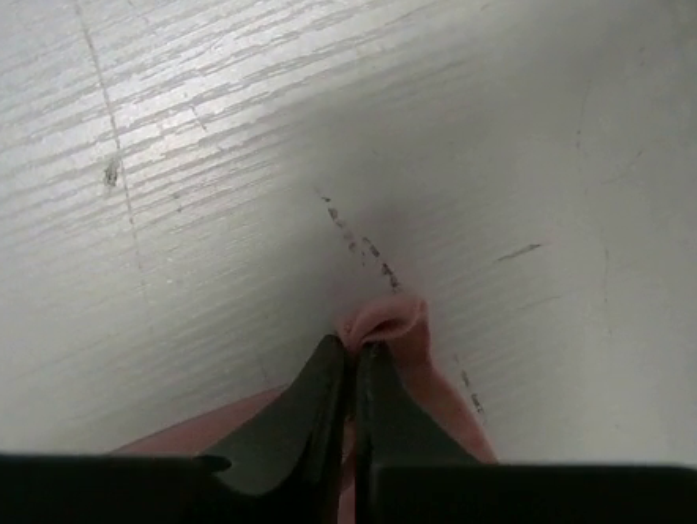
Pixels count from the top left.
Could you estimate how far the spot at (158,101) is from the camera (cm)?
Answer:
13.6 cm
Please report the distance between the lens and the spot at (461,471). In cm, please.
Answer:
3.3 cm
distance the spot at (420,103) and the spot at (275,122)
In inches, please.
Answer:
1.3 in
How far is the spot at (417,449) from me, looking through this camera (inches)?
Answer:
3.2 in
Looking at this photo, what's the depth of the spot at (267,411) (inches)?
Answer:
3.8 in
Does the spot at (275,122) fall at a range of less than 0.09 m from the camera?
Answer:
No
